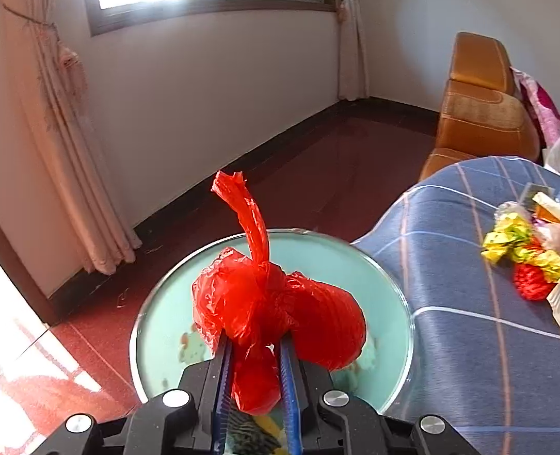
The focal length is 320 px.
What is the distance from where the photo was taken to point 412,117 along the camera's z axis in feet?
8.022

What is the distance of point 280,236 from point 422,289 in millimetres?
148

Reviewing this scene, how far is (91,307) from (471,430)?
1.180 m

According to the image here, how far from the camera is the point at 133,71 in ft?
3.091

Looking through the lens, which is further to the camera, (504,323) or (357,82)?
(357,82)

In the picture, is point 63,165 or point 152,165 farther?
point 152,165

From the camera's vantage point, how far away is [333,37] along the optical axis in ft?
6.733

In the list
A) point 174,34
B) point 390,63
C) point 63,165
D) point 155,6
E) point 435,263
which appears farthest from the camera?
point 390,63

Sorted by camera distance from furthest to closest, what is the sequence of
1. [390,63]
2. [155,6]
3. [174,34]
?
[390,63] → [174,34] → [155,6]

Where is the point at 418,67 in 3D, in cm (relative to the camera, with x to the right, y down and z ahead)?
(113.1, -131.1, 218.0)

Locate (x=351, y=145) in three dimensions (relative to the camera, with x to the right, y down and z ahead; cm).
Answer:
(47.7, -55.2, 204.5)

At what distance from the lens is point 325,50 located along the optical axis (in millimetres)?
2016

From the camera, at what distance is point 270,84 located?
1.643 m

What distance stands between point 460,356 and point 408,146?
211.7cm

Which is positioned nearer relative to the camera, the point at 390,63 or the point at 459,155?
the point at 459,155

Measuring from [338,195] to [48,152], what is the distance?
1.257 metres

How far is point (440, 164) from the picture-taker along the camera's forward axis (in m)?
0.921

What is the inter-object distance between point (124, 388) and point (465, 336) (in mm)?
892

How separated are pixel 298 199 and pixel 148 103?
80.7 cm

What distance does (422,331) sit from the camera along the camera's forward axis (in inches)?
8.54

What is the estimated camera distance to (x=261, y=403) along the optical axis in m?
0.107

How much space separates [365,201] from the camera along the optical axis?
1506 mm

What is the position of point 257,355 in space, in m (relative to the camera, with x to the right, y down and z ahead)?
(-0.007, 0.045, 0.105)
